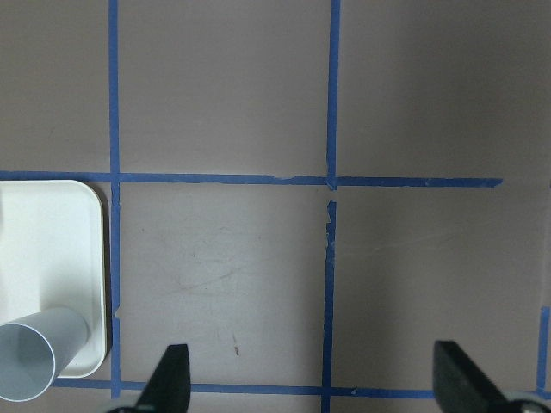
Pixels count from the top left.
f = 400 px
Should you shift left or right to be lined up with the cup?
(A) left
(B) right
(A)
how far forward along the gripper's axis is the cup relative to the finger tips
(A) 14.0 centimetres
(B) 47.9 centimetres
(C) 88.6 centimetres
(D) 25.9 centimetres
(D)
